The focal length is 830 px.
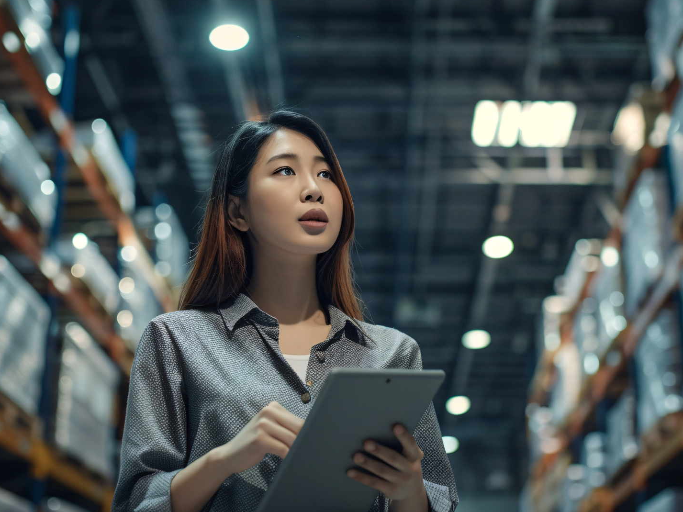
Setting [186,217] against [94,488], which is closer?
[94,488]

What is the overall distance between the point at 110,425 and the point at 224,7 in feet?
15.7

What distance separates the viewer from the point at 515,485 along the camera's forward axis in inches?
949

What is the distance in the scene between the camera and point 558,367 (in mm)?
11851

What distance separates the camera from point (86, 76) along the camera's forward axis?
10431 mm

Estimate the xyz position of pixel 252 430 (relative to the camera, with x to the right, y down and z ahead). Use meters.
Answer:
(-0.15, 0.30, 1.43)

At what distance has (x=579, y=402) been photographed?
33.9 feet

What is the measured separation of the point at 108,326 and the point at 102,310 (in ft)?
0.94

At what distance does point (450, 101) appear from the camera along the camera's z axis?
1161 cm

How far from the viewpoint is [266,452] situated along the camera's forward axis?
1.45m

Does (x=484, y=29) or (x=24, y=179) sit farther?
(x=484, y=29)

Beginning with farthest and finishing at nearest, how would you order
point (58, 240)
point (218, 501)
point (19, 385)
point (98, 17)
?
point (98, 17) → point (58, 240) → point (19, 385) → point (218, 501)

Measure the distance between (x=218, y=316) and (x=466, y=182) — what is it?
35.7 feet

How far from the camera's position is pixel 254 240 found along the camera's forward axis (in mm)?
1971

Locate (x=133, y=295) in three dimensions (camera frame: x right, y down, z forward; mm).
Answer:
(-2265, 431, 8971)

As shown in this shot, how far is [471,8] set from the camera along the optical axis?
33.5 ft

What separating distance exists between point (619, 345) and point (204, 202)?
6.92 m

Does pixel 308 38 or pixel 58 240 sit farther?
pixel 308 38

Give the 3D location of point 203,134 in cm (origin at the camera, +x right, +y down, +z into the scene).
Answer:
(-192, -170, 1150)

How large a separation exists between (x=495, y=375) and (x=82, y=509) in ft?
45.7

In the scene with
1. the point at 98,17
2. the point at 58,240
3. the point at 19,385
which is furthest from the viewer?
the point at 98,17

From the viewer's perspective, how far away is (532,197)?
1414 centimetres

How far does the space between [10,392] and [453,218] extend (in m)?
10.1
